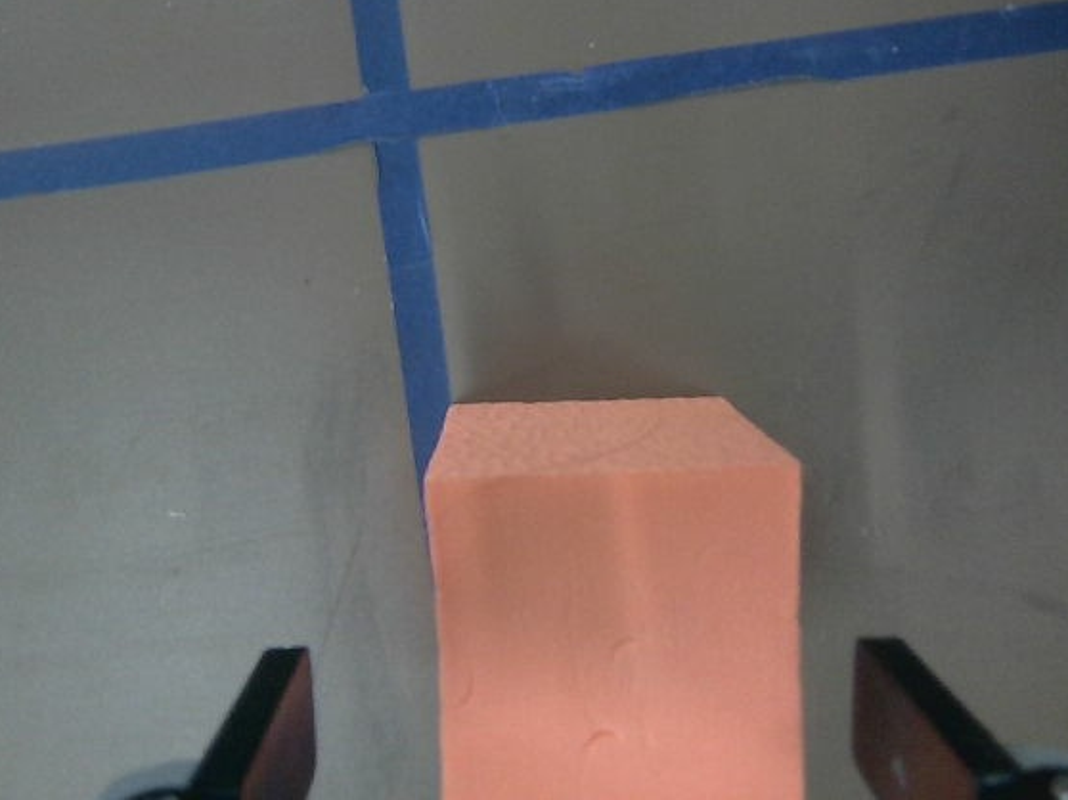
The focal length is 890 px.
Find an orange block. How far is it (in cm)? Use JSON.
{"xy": [615, 540], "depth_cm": 13.6}
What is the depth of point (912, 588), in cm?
19.7
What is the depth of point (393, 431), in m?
0.20
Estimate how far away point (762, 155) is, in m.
0.18
